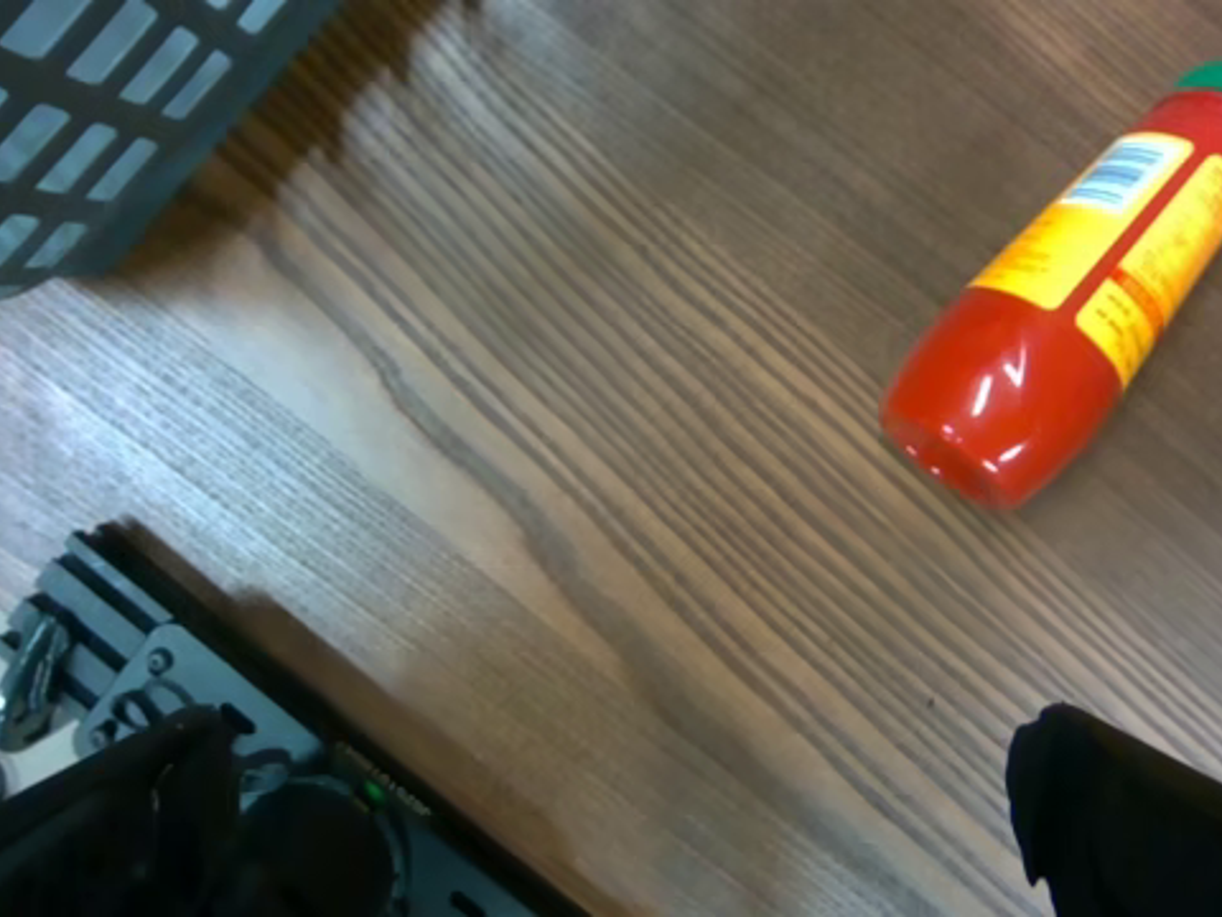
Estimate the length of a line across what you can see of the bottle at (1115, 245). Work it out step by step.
Real span ≈ 5.0 cm
Edges: (1059, 196), (1180, 301)
Apparent span = √((1180 - 1059)² + (301 - 196)²) = 160 px
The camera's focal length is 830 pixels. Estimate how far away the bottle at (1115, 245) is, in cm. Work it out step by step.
Distance from the camera = focal length · real span / apparent span = 830 · 5.0 / 160 = 25.9 cm
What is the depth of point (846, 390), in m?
0.308
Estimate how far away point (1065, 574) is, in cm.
31.0
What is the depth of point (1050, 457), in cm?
25.6
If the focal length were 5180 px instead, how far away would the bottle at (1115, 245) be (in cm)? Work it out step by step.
Distance from the camera = focal length · real span / apparent span = 5180 · 5.0 / 160 = 161.9 cm
